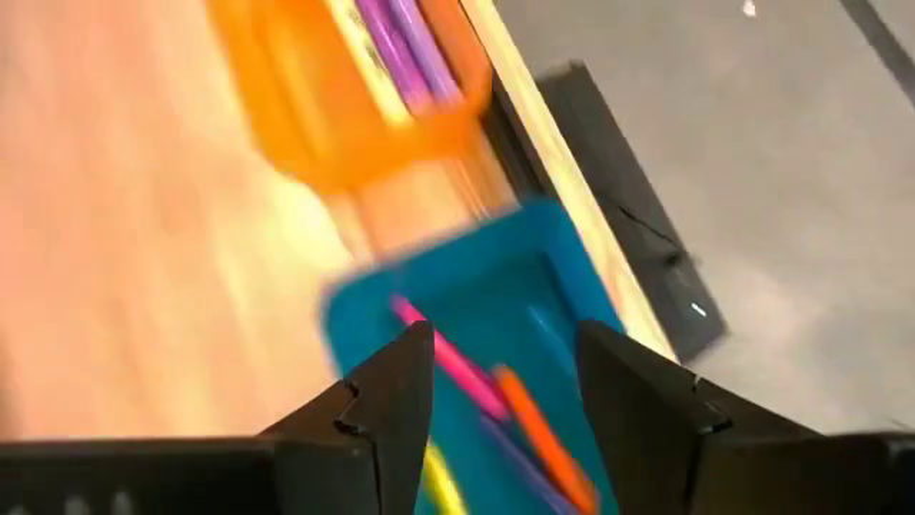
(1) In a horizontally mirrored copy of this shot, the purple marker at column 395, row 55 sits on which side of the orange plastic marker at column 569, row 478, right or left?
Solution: right
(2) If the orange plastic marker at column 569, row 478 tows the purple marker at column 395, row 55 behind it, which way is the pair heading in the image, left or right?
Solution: right
